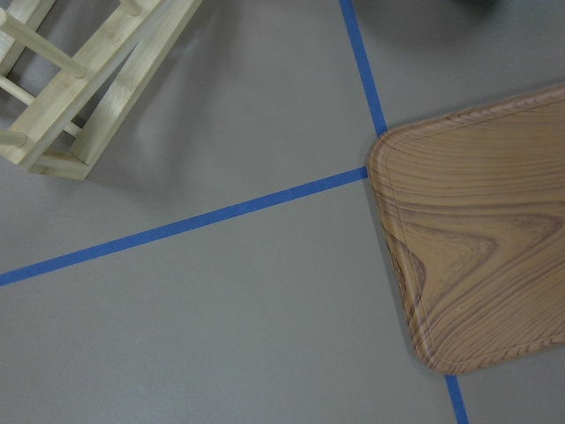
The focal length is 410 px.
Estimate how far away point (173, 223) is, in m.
0.352
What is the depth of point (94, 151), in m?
0.334
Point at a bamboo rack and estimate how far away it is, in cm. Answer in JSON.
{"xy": [79, 79], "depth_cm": 26.4}
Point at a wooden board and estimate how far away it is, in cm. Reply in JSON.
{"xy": [477, 248], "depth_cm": 34.5}
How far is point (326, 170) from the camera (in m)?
0.352
